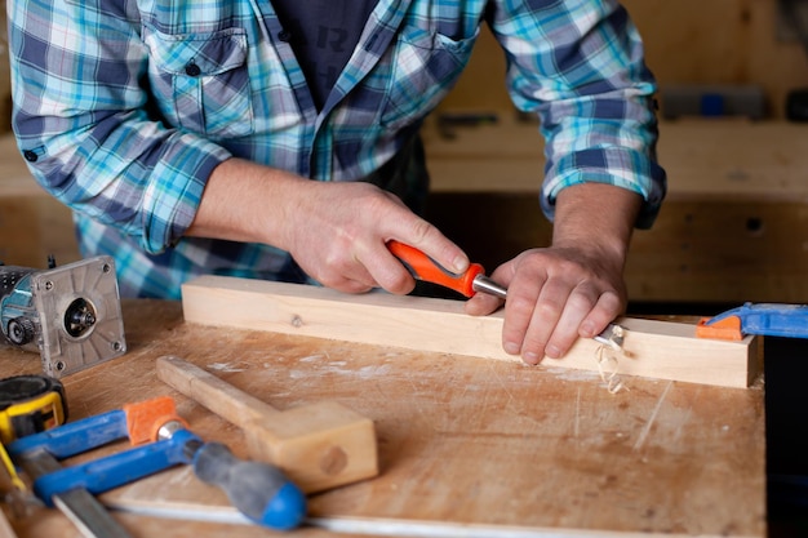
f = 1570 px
Question: For a two-finger grasp, how wide is the wooden plank, in m? Tell me briefly.
Answer: The wooden plank measures 0.05 m across.

Question: How much length does the wooden plank have, in m? Tell me briefly.
Answer: The longest side of the wooden plank is approximately 0.58 m.

